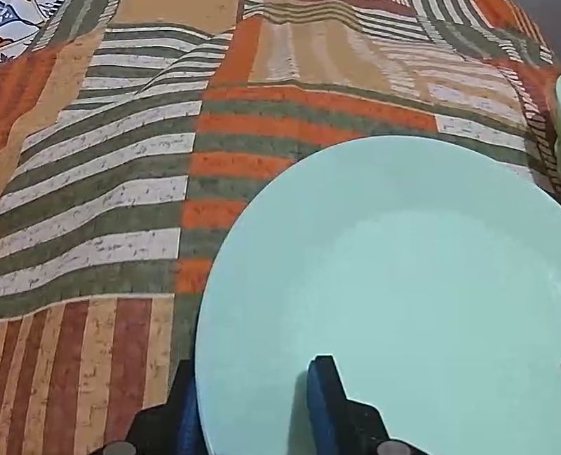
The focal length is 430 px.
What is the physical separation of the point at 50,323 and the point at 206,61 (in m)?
0.178

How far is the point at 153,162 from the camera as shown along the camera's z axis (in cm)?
16.5

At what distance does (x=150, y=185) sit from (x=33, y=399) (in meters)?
0.092

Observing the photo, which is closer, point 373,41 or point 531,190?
point 531,190

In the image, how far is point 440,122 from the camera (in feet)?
0.680

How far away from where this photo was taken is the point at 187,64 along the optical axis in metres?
0.245

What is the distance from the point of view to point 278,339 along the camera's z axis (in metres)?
0.118

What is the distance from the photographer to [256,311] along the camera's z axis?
119 millimetres

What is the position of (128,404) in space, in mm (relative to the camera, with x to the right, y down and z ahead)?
(-46, 54, 117)

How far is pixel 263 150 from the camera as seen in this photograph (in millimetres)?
171

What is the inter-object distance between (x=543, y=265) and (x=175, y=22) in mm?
326

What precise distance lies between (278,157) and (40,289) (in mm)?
111

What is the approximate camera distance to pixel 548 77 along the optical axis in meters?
0.328

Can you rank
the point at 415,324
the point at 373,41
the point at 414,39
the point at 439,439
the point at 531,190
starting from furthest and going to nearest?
the point at 414,39
the point at 373,41
the point at 531,190
the point at 415,324
the point at 439,439

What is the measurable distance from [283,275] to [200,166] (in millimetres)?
59

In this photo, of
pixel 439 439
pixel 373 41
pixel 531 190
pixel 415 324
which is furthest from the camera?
pixel 373 41

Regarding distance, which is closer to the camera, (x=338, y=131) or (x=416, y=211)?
(x=416, y=211)

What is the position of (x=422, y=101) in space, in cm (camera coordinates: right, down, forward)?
(7.5, -6.7, 21.3)

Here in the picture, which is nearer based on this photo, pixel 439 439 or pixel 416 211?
pixel 439 439

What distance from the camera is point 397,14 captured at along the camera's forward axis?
43.0 centimetres

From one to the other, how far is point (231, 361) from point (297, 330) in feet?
0.077

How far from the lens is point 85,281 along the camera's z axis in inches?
5.70

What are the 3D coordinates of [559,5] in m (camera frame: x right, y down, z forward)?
(1.312, -1.069, 1.508)
